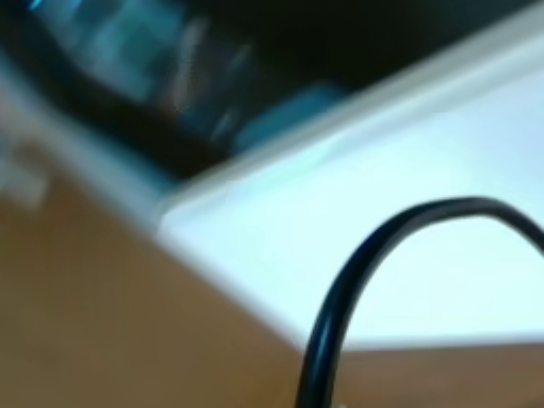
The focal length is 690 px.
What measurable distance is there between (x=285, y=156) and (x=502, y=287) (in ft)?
0.948

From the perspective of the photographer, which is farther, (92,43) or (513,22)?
(92,43)

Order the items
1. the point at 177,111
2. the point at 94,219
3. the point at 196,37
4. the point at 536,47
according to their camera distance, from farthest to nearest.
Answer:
the point at 94,219
the point at 177,111
the point at 196,37
the point at 536,47

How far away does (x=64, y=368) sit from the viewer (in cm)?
100.7

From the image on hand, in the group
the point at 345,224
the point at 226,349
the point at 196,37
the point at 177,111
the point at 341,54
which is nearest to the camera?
the point at 341,54

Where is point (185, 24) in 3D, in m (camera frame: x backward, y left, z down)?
(-0.780, 0.095, -0.201)

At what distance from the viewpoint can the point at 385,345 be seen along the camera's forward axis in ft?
3.443

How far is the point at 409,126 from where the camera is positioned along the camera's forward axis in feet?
2.111

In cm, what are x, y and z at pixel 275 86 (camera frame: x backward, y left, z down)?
(-77.0, -0.4, -13.1)

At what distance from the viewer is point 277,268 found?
40.58 inches

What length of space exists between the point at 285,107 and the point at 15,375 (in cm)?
54.6

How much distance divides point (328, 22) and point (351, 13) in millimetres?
26

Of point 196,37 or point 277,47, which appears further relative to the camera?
point 196,37

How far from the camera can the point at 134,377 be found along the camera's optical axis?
1059 millimetres

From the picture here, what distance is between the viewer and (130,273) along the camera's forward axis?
3.554 ft

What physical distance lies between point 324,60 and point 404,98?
0.122 meters

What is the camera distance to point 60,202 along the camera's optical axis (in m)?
1.051

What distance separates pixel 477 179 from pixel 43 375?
0.677 meters

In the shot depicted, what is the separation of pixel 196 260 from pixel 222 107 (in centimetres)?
37.1

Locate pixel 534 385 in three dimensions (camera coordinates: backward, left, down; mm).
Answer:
(-776, -301, 208)

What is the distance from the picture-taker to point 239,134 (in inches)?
34.25

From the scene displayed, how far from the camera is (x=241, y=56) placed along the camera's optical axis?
0.767 meters

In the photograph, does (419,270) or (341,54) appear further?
(419,270)
